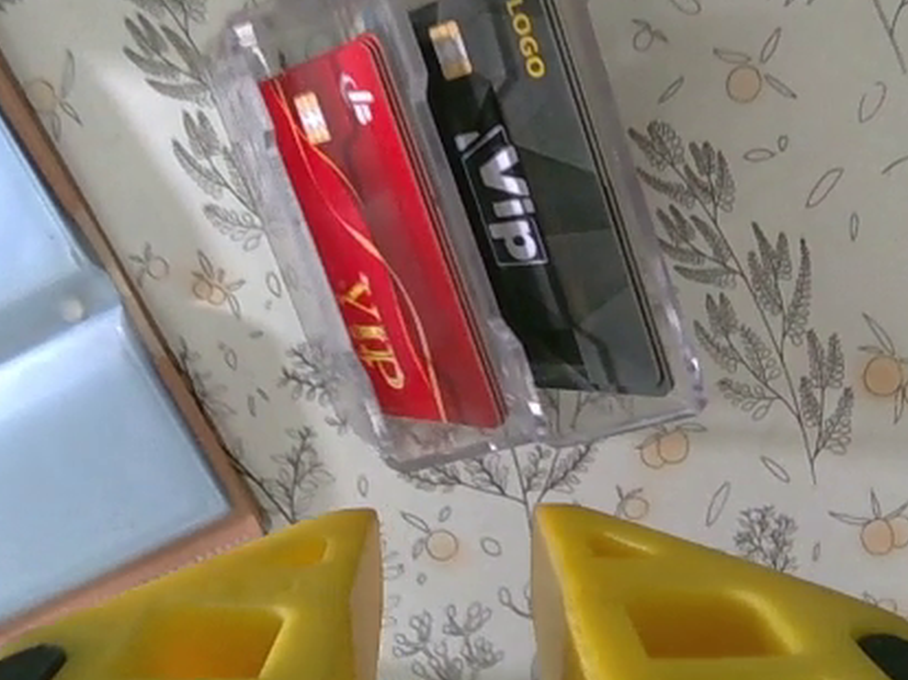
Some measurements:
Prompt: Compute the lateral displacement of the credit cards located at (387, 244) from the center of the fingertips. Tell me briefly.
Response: It's 0.5 inches left.

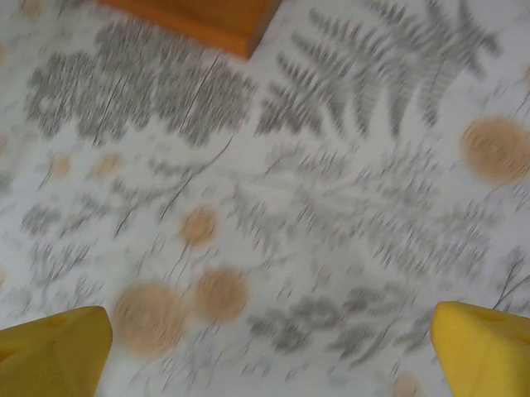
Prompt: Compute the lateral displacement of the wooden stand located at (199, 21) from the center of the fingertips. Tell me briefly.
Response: It's 1.6 inches left.

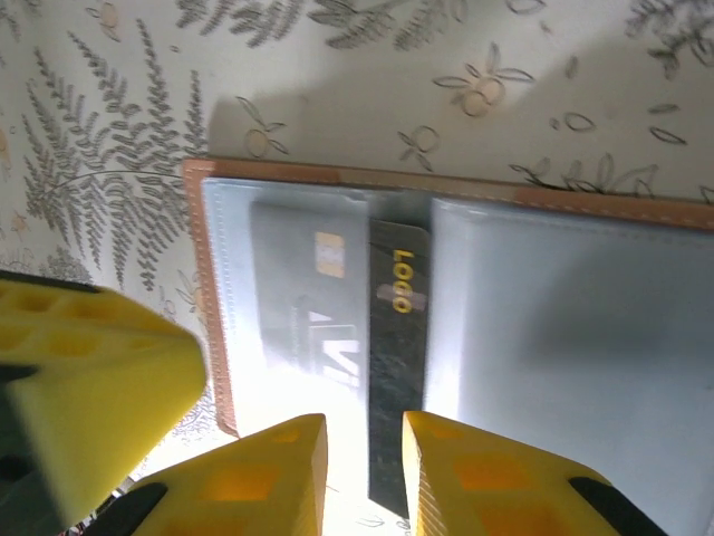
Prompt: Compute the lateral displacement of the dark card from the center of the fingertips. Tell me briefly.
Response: It's 0.3 inches right.

